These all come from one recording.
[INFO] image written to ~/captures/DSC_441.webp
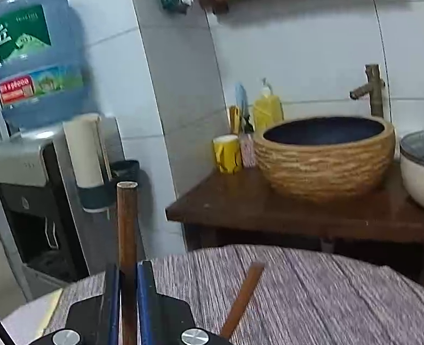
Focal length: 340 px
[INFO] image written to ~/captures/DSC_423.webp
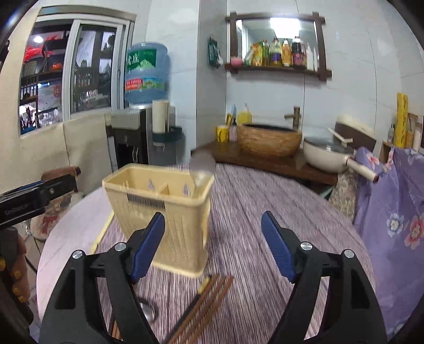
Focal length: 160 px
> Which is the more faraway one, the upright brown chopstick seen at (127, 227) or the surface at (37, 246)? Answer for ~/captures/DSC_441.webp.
The surface at (37, 246).
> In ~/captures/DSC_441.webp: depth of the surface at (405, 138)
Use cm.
Approx. 71.2 centimetres.
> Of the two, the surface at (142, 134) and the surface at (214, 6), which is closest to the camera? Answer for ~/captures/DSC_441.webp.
The surface at (142, 134).
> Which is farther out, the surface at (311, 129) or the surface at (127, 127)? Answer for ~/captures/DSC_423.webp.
The surface at (311, 129).
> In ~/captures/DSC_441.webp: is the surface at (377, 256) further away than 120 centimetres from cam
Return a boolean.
False
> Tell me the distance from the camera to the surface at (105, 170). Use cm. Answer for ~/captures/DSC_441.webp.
Approx. 79.1 centimetres.
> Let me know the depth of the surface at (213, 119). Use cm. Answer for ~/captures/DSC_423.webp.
Approx. 107.0 centimetres.
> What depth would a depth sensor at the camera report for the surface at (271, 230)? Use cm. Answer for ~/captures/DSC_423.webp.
Approx. 9.3 centimetres.
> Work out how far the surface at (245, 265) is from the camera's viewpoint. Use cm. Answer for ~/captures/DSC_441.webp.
Approx. 58.1 centimetres.
